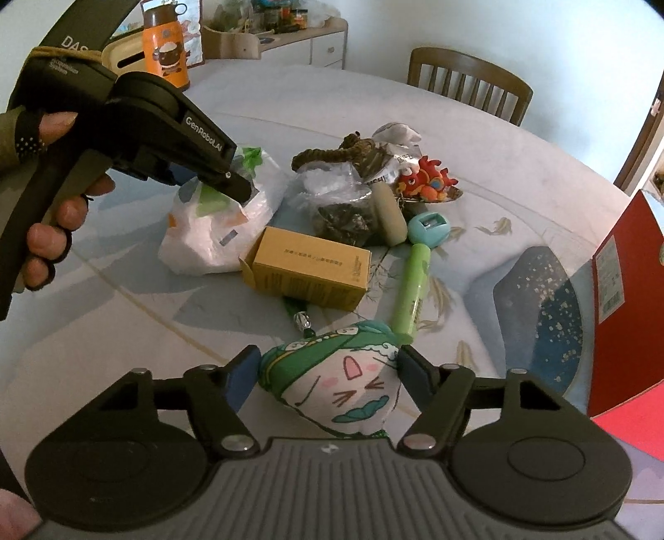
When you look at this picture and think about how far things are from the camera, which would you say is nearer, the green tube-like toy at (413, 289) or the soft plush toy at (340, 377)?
soft plush toy
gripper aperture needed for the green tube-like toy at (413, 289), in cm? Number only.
1.7
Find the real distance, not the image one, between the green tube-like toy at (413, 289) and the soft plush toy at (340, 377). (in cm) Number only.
10.4
